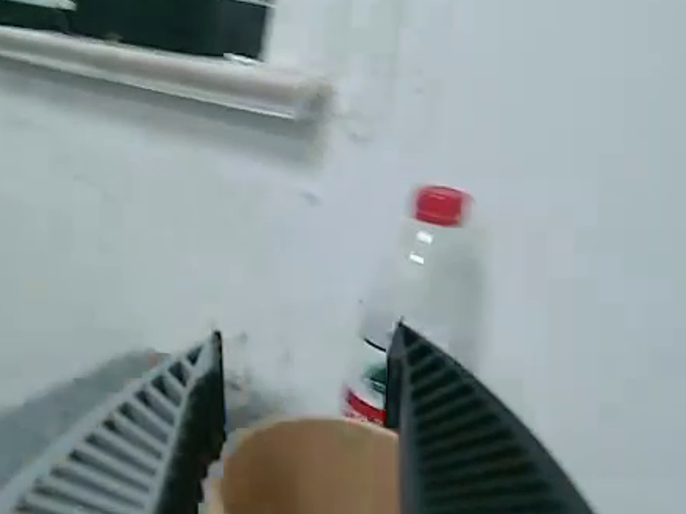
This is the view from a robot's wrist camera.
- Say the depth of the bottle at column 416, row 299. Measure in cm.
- Approximately 46.6 centimeters.
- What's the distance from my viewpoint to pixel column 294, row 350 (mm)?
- Approximately 556 millimeters.
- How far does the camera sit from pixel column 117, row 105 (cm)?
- Approximately 61.6 centimeters.
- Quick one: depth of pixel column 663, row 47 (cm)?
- Approximately 41.7 centimeters.
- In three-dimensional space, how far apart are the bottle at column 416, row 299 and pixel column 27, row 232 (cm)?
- Approximately 43.8 centimeters.
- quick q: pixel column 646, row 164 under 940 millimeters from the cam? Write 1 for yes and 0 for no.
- 1
